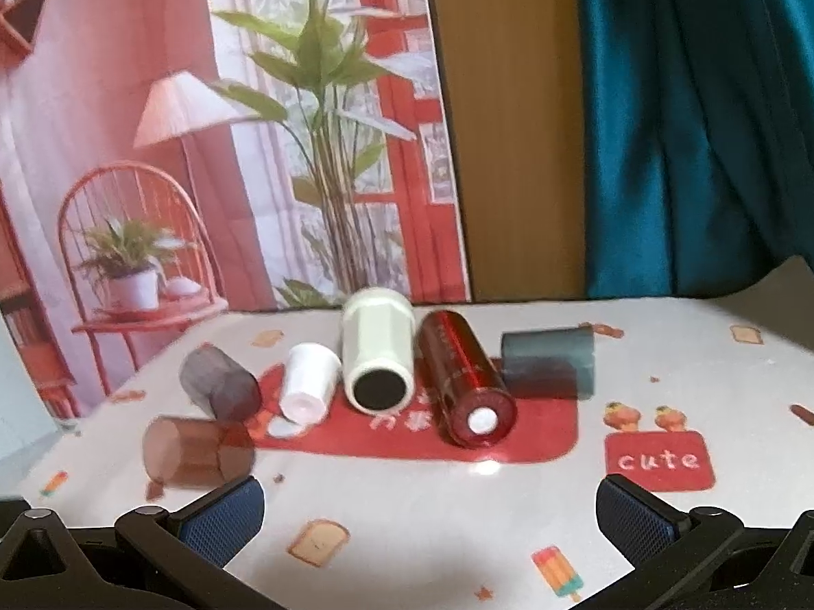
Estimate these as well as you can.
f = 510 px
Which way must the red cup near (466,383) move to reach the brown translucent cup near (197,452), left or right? left
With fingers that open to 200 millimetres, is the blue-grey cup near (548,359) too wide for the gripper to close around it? no
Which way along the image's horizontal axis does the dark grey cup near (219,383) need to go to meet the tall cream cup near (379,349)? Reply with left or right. right
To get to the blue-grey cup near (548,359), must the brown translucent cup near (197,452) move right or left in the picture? right
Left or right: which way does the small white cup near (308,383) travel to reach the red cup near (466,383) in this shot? right
